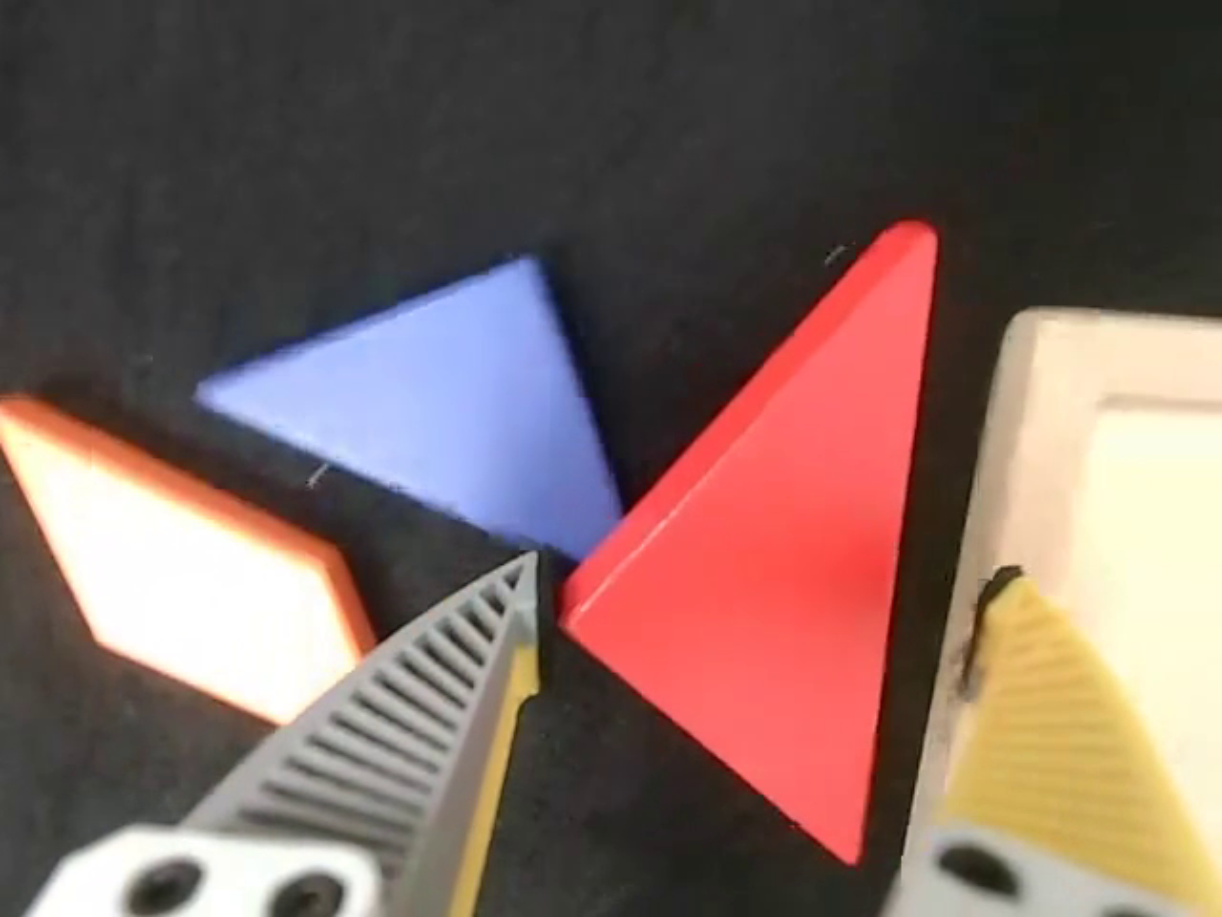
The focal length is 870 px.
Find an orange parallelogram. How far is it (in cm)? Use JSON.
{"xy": [172, 575], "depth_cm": 12.1}
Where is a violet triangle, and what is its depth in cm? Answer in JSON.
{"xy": [440, 413], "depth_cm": 11.8}
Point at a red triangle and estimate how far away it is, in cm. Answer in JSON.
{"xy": [793, 480], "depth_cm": 11.6}
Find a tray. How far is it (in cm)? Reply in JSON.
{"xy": [997, 428], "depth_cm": 12.0}
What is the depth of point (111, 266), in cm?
11.8
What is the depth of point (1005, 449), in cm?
12.0
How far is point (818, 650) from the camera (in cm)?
12.4
